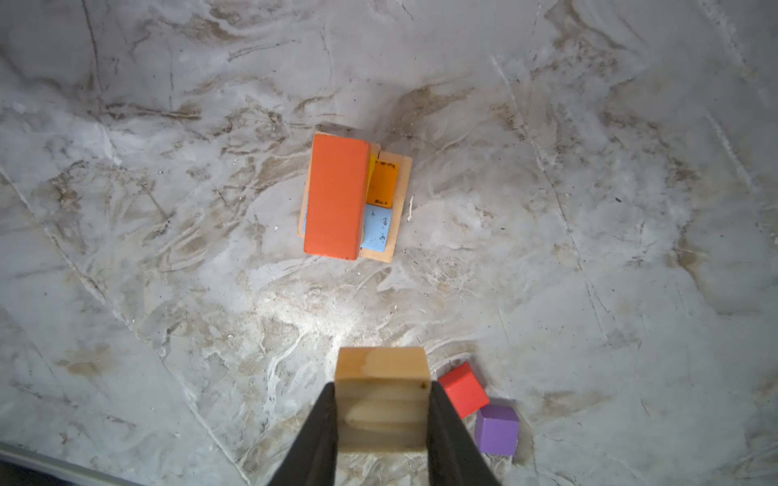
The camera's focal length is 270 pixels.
**Counting items across the picture from one side, which side, left or right, should you count from for the purple cube seen at <498, 419> to be counted before the orange block seen at <341, 156>?**
right

**If the arm drove the camera straight at either of the orange block seen at <341, 156> or the purple cube seen at <498, 419> at the same speed, which would leave less time to stop before impact?**
the orange block

**When shrinking the frame from the left edge only, which survives the crop longest, the orange block seen at <341, 156> or the purple cube seen at <498, 419>?**
the purple cube

**Cutting a taut straight cable from the camera to each object, which object, the tan cube seen at <382, 377> or the purple cube seen at <498, 419>, gets the shorter cable?**
the tan cube

